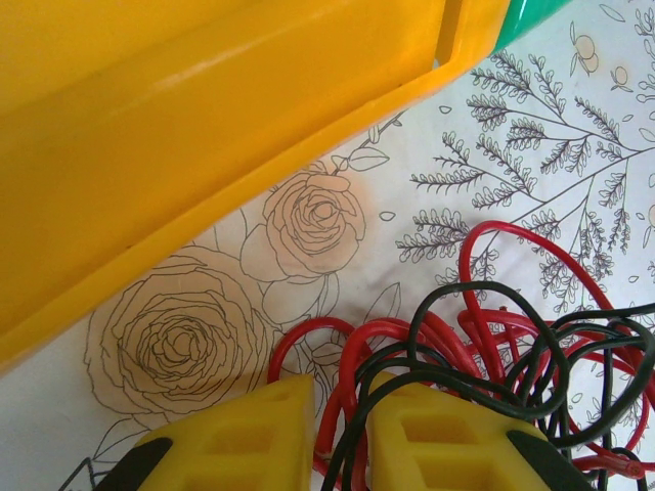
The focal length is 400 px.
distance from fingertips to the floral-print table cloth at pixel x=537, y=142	102 mm.
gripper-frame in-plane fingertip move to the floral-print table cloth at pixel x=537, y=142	66 mm to the right, 46 mm up.
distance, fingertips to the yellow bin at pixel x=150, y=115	72 mm.
